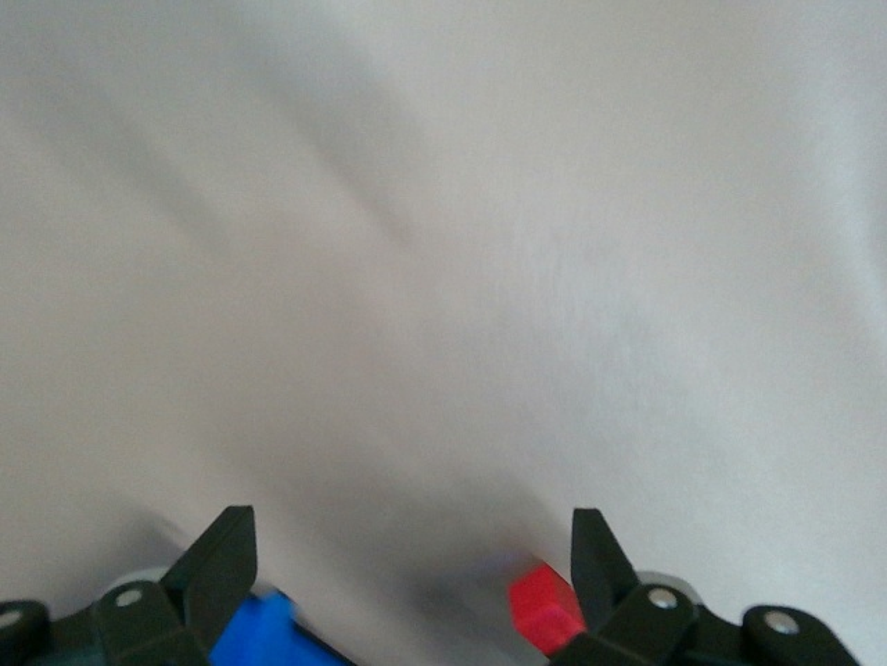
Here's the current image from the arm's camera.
Question: Along the viewing direction, how far away is the red cube at 545,609, in inches?
Answer: 13.5

Question: Tell me the sideways distance I'd have to cover to line up with the red cube at 545,609. Measure in inches.
Answer: 2.9 right

Question: If I want the jaws centered on the red cube at 545,609 vertically in the wrist view, how far up or down do I go, in inches?
Answer: 5.0 down

